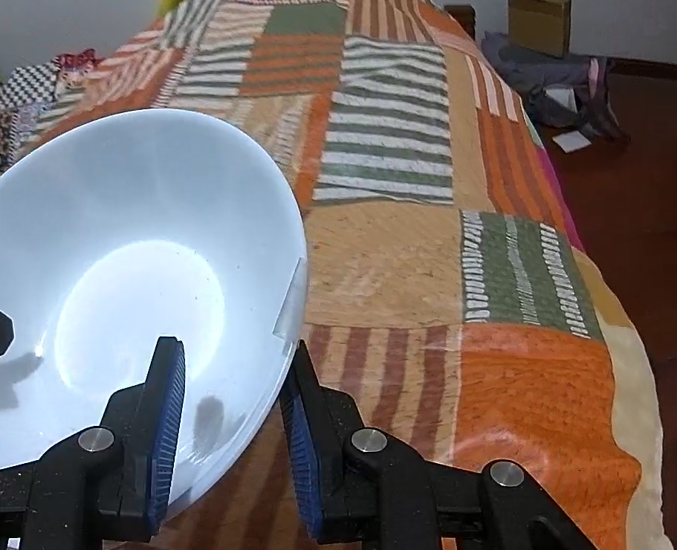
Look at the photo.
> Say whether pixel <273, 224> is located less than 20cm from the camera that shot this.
Yes
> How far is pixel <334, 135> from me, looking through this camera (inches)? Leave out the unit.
17.1
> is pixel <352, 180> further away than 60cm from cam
No
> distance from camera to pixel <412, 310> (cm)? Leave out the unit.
28.7
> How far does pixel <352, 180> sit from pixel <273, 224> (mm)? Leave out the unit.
299
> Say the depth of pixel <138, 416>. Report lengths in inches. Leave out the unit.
3.2
